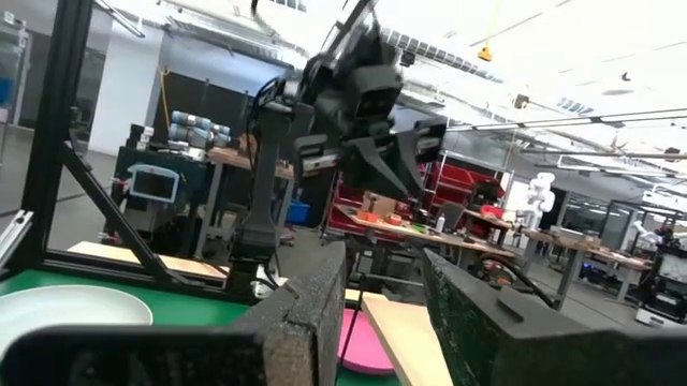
Q: distance between the surface at [417, 255] and the surface at [557, 86]?
=> 9.8 ft
How far away from the viewer does the surface at [417, 255] sit?
=> 10.3 ft
how far the surface at [103, 21] from the surface at [317, 204]
=> 12.1 ft
Tell me if the surface at [317, 204] is farther away than the surface at [103, 21]. Return a boolean.
=> false
Distance of the surface at [107, 56] from camera < 22 ft? Return a boolean.
=> true
What depth does the camera see the surface at [5, 142] at?
=> 11.6 ft
